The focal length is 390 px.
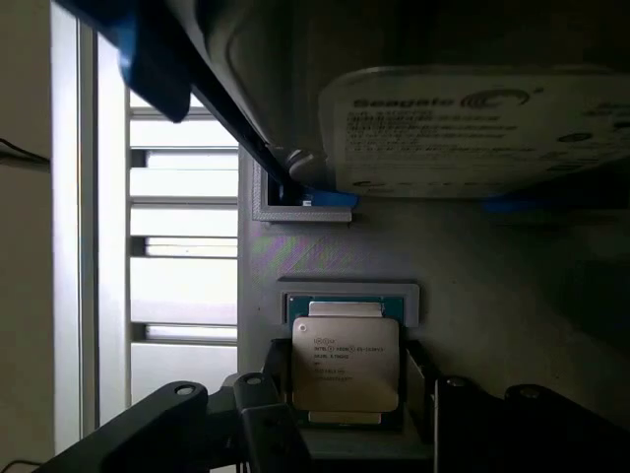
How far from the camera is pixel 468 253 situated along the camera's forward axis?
0.159 meters

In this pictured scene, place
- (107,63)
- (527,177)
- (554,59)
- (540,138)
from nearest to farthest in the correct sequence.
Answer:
(554,59) → (540,138) → (527,177) → (107,63)

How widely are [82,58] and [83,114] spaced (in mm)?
25

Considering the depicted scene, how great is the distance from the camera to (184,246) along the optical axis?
174mm

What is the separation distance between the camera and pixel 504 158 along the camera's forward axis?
0.263 ft

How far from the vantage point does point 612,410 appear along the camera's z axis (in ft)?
0.516

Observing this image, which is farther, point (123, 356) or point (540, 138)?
point (123, 356)

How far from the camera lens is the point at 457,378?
11.2cm

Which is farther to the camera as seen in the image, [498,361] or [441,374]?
[498,361]

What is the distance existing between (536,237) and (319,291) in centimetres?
9.1

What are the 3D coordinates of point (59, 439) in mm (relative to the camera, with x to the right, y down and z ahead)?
(-116, 90, 175)

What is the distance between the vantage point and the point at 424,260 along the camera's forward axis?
6.30 inches

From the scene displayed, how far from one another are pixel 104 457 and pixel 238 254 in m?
0.099

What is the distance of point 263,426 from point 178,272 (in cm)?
10.6

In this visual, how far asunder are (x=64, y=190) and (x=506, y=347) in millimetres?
203

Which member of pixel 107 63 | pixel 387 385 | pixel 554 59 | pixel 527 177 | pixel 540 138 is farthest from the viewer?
pixel 107 63

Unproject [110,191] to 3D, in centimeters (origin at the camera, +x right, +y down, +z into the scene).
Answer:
(-9.2, -2.2, 17.4)

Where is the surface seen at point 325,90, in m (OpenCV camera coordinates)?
(0.001, -0.018, 0.047)

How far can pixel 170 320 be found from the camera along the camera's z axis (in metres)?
0.174

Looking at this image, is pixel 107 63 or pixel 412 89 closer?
pixel 412 89

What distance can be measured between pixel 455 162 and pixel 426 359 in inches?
3.01

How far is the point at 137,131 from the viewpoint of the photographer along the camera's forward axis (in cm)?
17.2

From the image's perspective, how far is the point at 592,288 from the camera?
156mm
